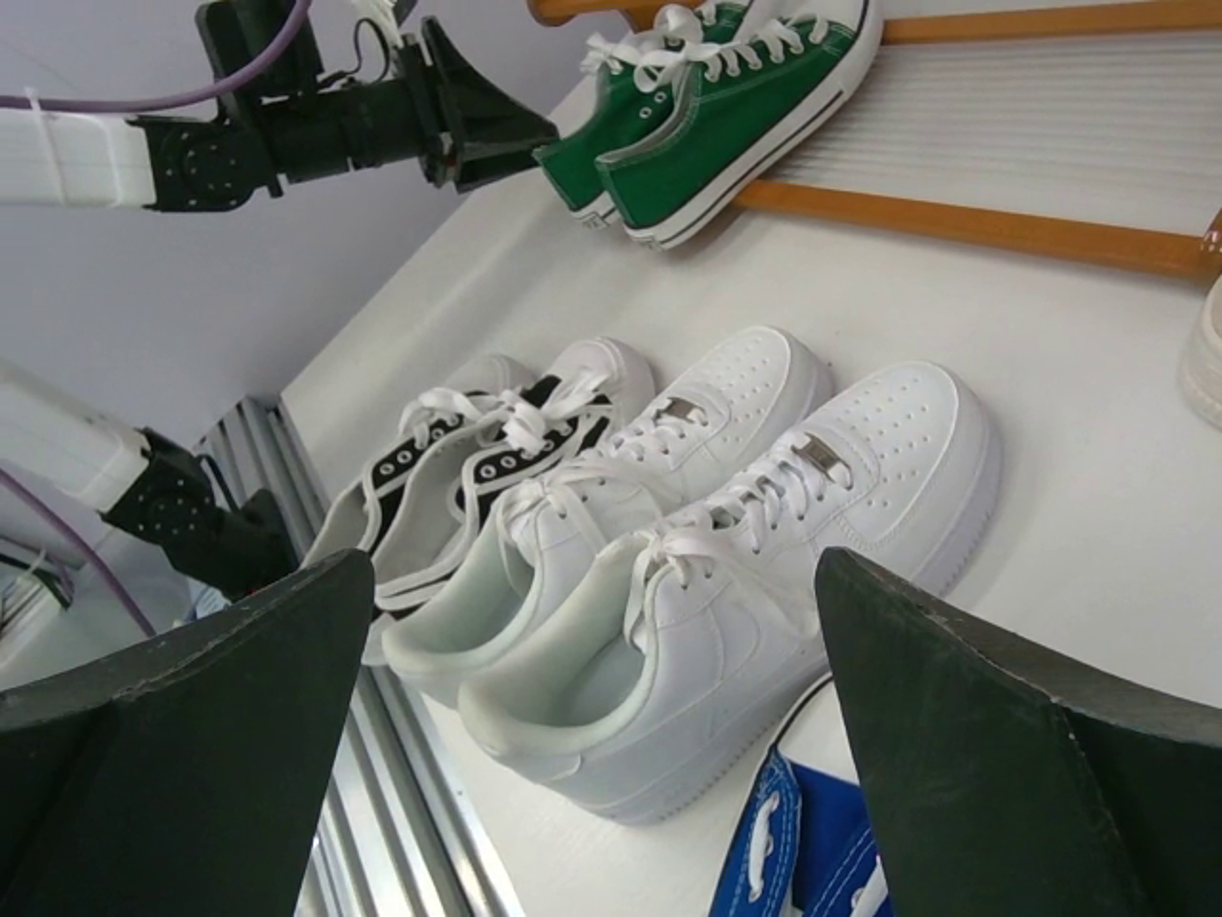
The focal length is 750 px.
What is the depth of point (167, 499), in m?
0.564
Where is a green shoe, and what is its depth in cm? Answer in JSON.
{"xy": [753, 96], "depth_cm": 52.6}
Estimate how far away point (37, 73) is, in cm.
66.3
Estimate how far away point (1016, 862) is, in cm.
7.9
